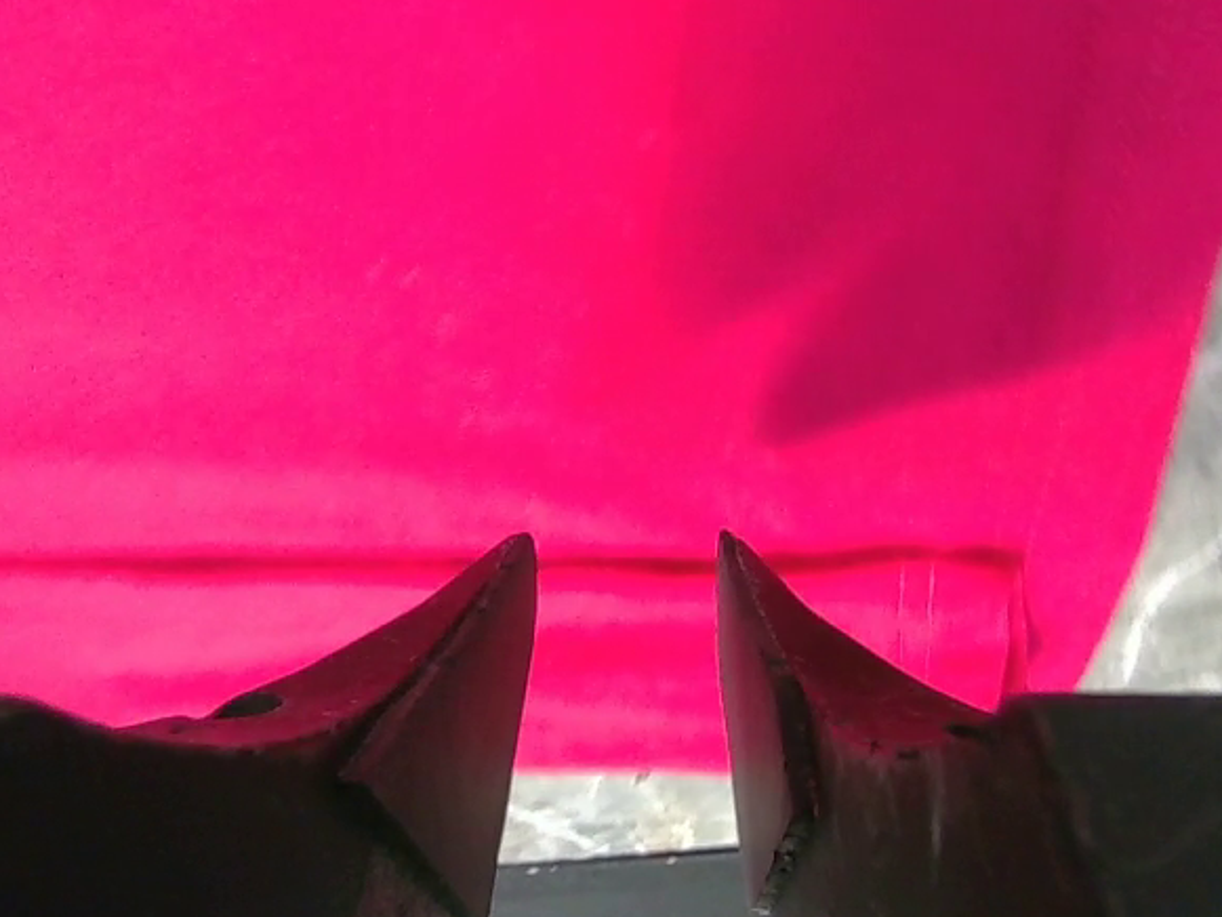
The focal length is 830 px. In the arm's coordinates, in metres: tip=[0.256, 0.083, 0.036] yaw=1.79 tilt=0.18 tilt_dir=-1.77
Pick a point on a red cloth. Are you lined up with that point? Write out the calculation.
Red cloth: pixel (379, 261)
Spot straight below the gripper: (646, 459)
Gap right in the picture ≈ -0.044 m
Gap up in the picture ≈ 0.043 m
Picture right, in the arm's axes = (cos(yaw), sin(yaw)) = (cos(1.79), sin(1.79)) = (-0.217, 0.976)
Picture up, in the arm's axes = (-sin(yaw), cos(yaw)) = (-0.976, -0.217)
Move = gap right · picture right + gap up · picture up = -0.044 · (-0.217, 0.976) + 0.043 · (-0.976, -0.217) = (-0.032, -0.052) m
New position = tip + move = (0.256, 0.083) + (-0.032, -0.052) = (0.224, 0.031) m
Distance to move = √((-0.032)² + (-0.052)²) = 0.061 m
Lined up (within 0.02 m)? 0.061 ≥ 0.02, so no
